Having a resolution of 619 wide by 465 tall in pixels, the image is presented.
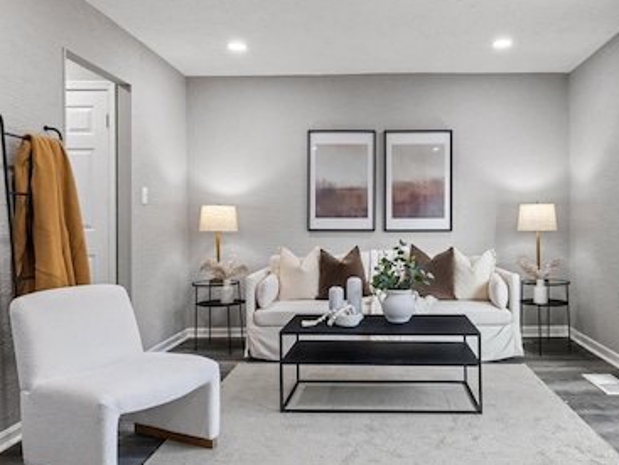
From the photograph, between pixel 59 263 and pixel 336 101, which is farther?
pixel 336 101

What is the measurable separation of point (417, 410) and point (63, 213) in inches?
85.3

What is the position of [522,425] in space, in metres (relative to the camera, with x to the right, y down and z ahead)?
(1.12, 1.01, 2.76)

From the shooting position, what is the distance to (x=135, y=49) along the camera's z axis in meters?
4.26

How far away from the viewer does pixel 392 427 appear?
9.29ft

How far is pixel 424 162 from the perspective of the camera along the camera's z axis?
197 inches

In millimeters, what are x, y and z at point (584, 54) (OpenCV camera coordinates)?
(2269, -1467, 4279)

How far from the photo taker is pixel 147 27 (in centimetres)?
399

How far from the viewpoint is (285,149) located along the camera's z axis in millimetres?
5225

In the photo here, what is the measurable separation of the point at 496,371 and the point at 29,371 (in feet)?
9.43

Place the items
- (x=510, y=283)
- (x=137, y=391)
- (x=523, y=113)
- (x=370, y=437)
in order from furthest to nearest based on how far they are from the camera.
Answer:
(x=523, y=113)
(x=510, y=283)
(x=370, y=437)
(x=137, y=391)

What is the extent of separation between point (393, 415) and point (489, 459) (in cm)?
71

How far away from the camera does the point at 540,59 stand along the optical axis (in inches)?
175

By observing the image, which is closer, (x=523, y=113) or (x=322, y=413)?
(x=322, y=413)

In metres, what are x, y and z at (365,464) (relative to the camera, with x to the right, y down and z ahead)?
(0.25, 1.02, 2.41)

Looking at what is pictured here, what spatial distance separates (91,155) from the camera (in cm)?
442

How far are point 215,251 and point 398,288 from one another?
238 centimetres

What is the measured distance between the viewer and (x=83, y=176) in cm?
443

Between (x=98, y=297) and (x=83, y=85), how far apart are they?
94.0 inches

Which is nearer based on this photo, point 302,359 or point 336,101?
point 302,359

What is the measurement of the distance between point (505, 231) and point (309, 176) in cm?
190

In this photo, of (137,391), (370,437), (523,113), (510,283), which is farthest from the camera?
(523,113)

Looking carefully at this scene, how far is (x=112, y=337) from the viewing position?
269 cm
